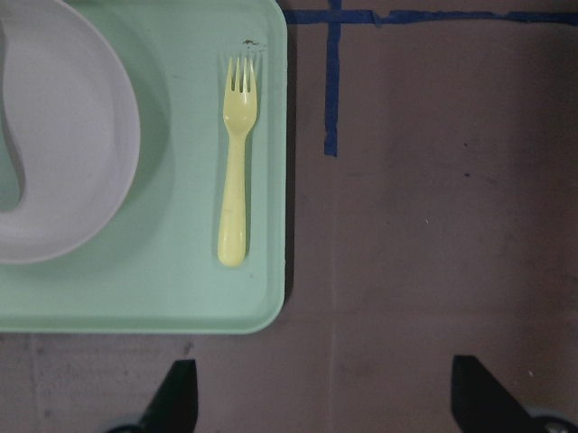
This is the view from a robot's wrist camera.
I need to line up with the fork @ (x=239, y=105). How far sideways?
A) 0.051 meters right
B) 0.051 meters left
B

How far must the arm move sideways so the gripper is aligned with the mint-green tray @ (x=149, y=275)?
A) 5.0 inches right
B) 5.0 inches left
B

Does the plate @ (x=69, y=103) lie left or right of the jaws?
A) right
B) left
B

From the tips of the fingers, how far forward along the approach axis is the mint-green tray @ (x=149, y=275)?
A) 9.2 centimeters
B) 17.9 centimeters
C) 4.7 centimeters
B

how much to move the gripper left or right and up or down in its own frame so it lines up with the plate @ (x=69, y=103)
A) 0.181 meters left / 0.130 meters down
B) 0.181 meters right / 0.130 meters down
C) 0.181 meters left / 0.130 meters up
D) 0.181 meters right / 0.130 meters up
C

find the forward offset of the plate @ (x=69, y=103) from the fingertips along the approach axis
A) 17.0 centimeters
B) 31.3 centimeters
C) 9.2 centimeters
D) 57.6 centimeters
A

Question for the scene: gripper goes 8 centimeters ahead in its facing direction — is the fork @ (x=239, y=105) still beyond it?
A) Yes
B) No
A

